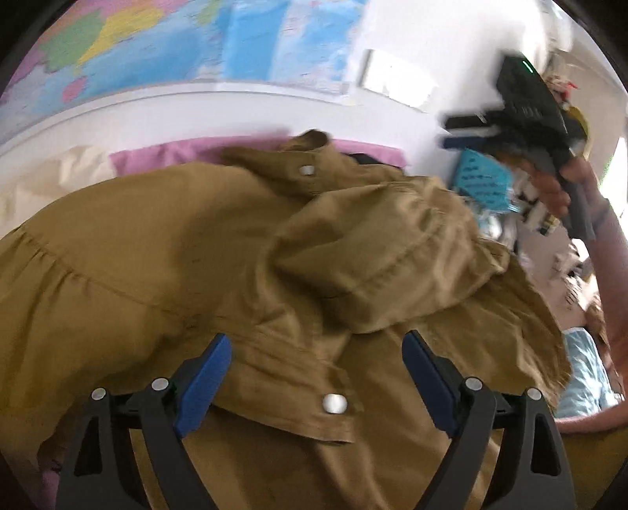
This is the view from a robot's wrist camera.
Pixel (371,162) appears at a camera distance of 423 mm.
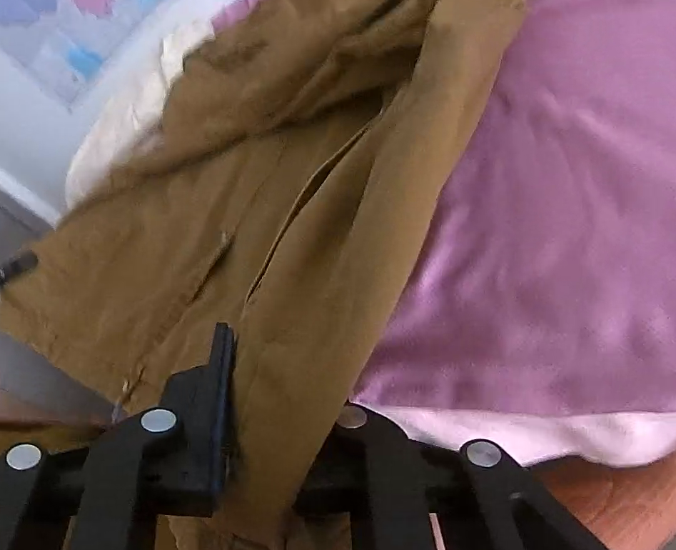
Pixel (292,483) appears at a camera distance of 78 mm.
